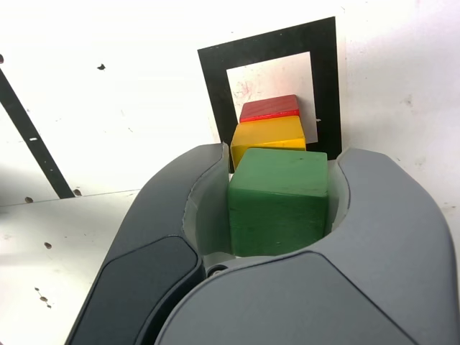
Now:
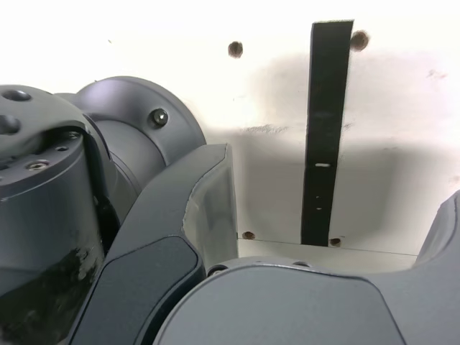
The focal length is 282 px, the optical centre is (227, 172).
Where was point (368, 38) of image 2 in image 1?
[0, 54]
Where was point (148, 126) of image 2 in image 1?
out of view
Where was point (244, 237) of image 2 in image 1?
[27, 202]
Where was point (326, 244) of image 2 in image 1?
[74, 195]
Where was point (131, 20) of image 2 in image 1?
out of view
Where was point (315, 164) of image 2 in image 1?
[30, 139]
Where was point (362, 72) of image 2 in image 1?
[12, 75]
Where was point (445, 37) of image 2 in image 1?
[35, 46]
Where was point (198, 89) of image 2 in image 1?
out of view
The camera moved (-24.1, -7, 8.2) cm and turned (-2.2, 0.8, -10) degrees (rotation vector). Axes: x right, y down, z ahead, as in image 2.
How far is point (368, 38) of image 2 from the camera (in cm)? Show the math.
In image 1: (0, 54)
Lens distortion: small
With the camera's turn undone = (0, 54) rotated by (2.2, -0.8, 10) degrees = (15, 0)
Shift in x = 15 - 368 = -353 px
Pixels from centre = 15 - 227 = -212 px
Depth = (focal length · move right - pixels from centre · move ahead) / shift = (282 · (-24.1) - (-212) · 8.2) / (-353) = (-6796.2 - (-1738.4)) / (-353) = -5057.8 / (-353) = 14.3 cm
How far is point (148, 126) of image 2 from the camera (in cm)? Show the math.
In image 1: out of view, so can't triangulate
Estimated depth ≈ 16.8 cm
